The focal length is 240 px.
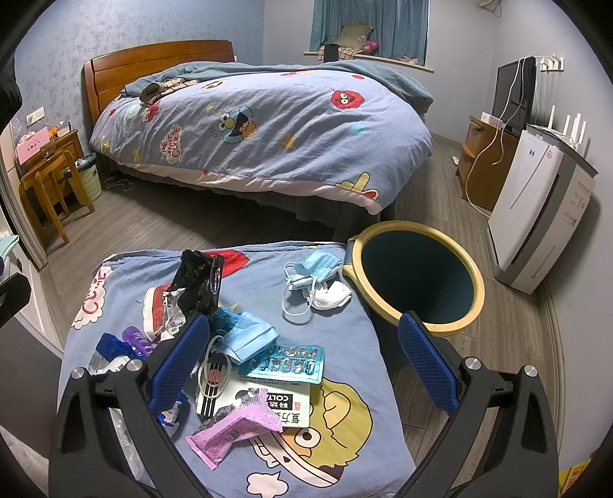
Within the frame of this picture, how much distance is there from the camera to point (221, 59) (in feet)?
6.250

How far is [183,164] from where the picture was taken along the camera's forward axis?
72.4cm

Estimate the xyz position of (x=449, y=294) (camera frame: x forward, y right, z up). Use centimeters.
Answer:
(43.3, 31.5, -9.3)

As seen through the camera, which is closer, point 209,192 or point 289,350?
point 289,350

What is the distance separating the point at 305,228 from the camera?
0.856m

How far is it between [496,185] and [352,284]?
1.265 m

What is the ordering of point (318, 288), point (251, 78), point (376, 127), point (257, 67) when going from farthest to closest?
point (257, 67), point (251, 78), point (376, 127), point (318, 288)

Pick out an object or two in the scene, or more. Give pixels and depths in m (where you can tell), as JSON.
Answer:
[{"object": "white air purifier", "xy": [536, 207]}, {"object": "blister pack", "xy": [284, 362], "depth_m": 0.256}, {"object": "large bed", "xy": [261, 126], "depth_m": 0.557}, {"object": "wooden cabinet", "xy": [483, 165], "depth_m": 0.963}, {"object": "white box", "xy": [272, 402], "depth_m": 0.222}, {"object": "pink wrapper", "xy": [238, 427], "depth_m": 0.185}]

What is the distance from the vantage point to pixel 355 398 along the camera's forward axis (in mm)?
238

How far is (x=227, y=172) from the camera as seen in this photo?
25.08 inches

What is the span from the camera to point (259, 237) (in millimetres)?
812

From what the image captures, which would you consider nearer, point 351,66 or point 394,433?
point 394,433

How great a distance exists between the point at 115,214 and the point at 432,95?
10.404 ft

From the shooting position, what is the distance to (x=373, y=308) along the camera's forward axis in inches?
12.59

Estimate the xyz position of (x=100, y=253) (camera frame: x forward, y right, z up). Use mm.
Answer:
(718, -855, -11)

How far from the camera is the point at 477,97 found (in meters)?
1.685

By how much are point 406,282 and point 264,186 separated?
0.414 metres

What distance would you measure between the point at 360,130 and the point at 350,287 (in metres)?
0.290
